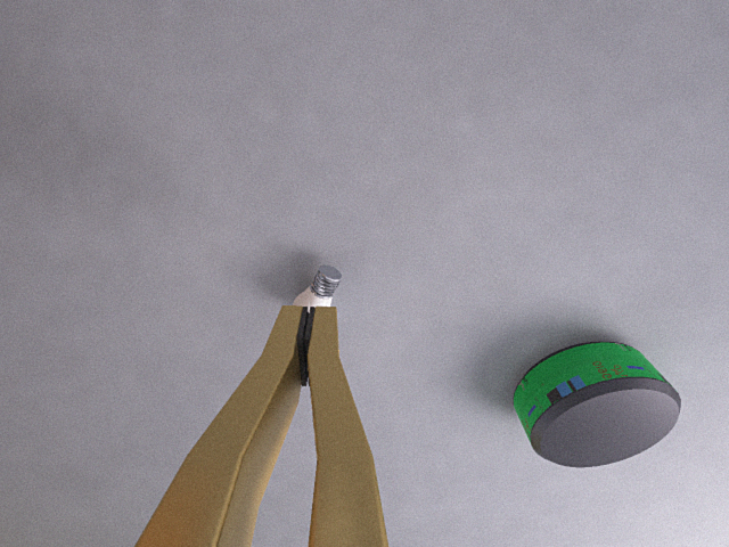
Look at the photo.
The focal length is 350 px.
- the bulb at (320, 288) observed depth: 6.5 in.
- the spot at pixel (32, 323) observed depth: 7.4 in.
- the can at (595, 405) observed depth: 7.5 in.
